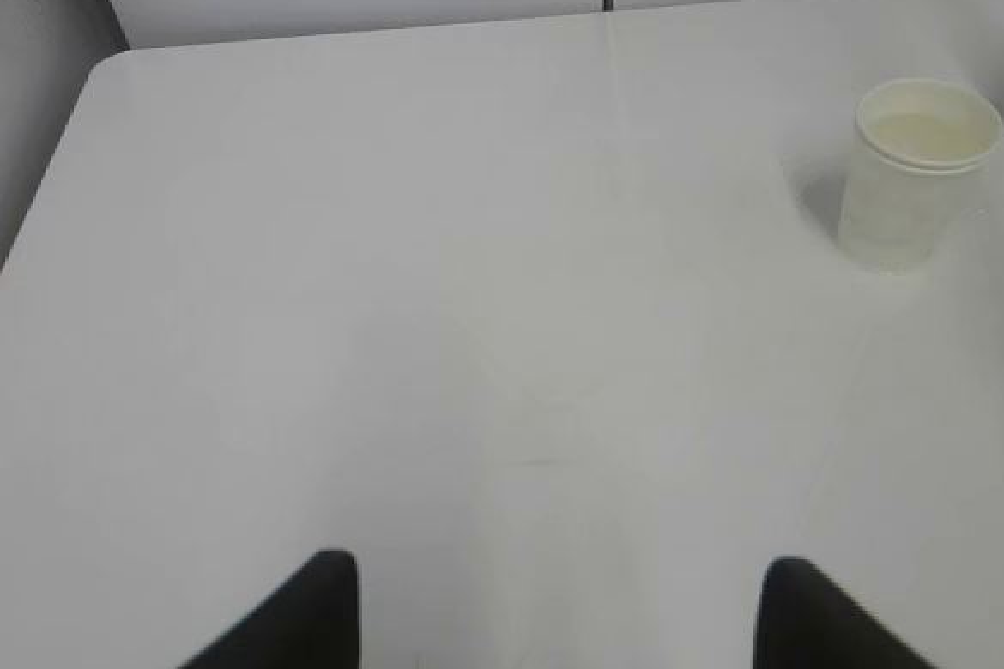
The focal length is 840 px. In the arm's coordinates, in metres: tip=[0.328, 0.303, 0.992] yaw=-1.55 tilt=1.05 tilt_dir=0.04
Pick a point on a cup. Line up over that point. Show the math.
Cup: pixel (919, 170)
Going straight down, the gripper lands: below the picture
Offset right in the picture ≈ 0.172 m
Offset up in the picture ≈ 0.288 m
Picture right, in the arm's axes = (cos(yaw), sin(yaw)) = (cos(-1.55), sin(-1.55)) = (0.021, -1.000)
Picture up, in the arm's axes = (-sin(yaw), cos(yaw)) = (1.000, 0.021)
Move = offset right × picture right + offset up × picture up = 0.172 × (0.021, -1.000) + 0.288 × (1.000, 0.021) = (0.292, -0.166) m
Goal = tip + move = (0.328, 0.303) + (0.292, -0.166) = (0.620, 0.137) m
Distance to move = √(0.292² + (-0.166)²) = 0.336 m
Lined up before moving (within 0.02 m)? 0.336 ≥ 0.02, so no
